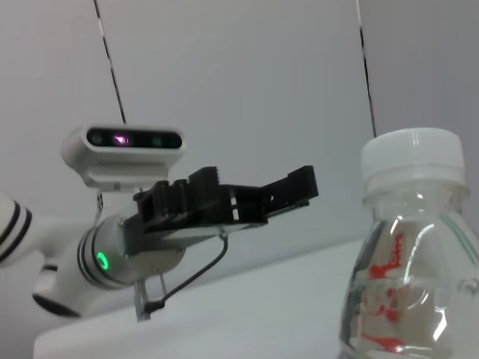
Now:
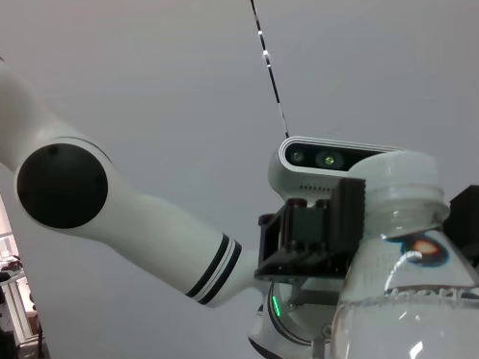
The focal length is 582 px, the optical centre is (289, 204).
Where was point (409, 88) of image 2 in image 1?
[233, 47]
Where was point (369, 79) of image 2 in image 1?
[196, 34]
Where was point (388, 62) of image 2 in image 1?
[215, 20]
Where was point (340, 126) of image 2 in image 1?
[167, 77]
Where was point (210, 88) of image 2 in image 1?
[31, 23]
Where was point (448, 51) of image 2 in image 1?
[269, 17]
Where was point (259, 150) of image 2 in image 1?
[84, 93]
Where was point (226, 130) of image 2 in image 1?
[48, 69]
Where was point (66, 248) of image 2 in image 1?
out of view
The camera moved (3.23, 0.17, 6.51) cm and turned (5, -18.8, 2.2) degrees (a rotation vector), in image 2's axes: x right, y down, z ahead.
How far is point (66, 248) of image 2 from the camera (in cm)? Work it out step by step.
Match in image 1: out of view, so can't triangulate
Depth by eye ~ 80.7 cm
